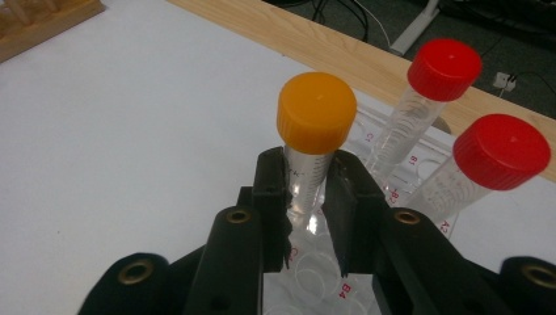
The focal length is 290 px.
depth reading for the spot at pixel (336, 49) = 32.8 cm
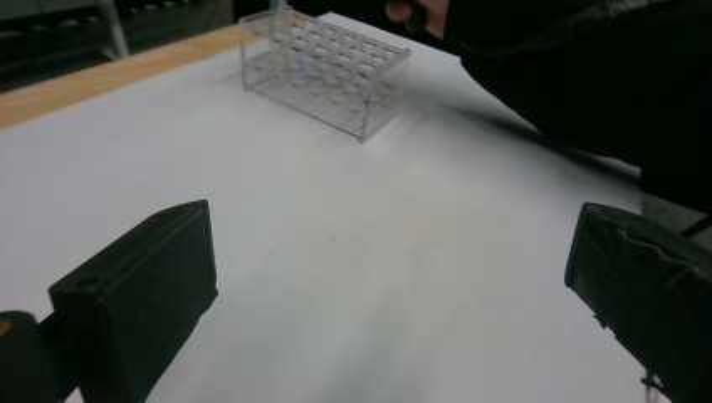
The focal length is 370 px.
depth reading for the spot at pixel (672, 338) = 6.3 cm
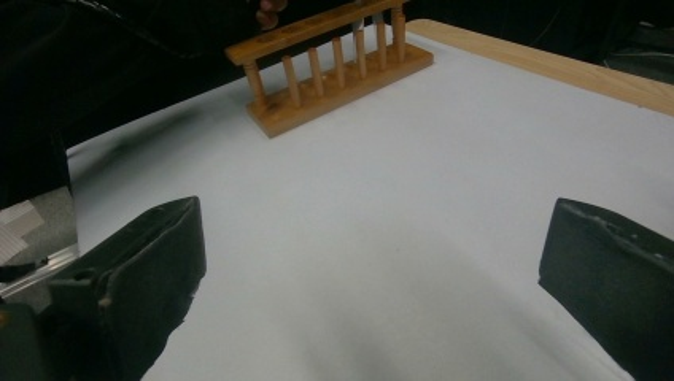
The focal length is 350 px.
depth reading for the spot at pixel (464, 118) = 36.0 cm
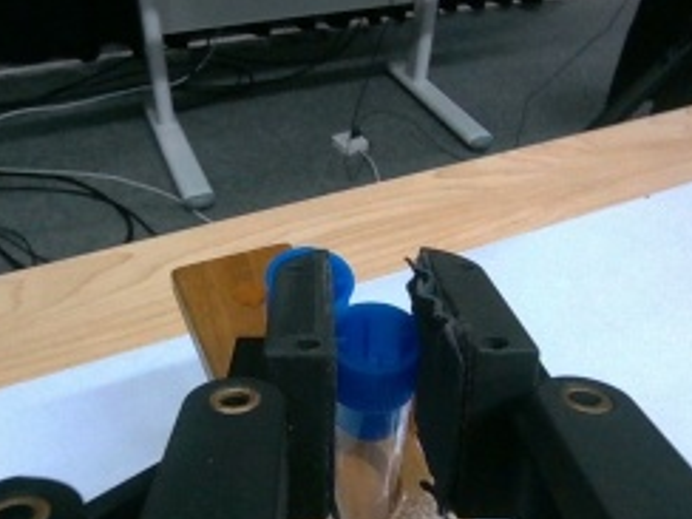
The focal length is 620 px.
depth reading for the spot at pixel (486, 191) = 39.8 cm
